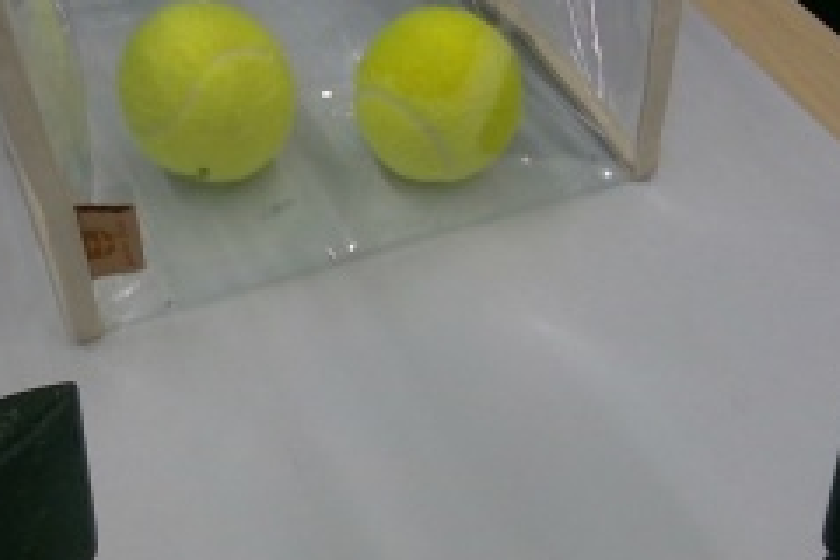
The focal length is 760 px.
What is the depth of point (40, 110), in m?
0.20
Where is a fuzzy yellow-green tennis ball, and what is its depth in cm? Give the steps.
Location: (208, 92)
Edge pixels: (208, 1), (208, 180)
Size in pixels = 180 - 1 = 179 px
Real size ~ 6.4 cm
Distance from the camera = focal length * real size / size in pixels = 760 * 6.4 / 179 = 27.2 cm
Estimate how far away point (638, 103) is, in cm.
31.6
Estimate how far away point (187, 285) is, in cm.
28.7
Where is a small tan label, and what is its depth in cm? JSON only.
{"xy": [110, 222], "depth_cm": 23.3}
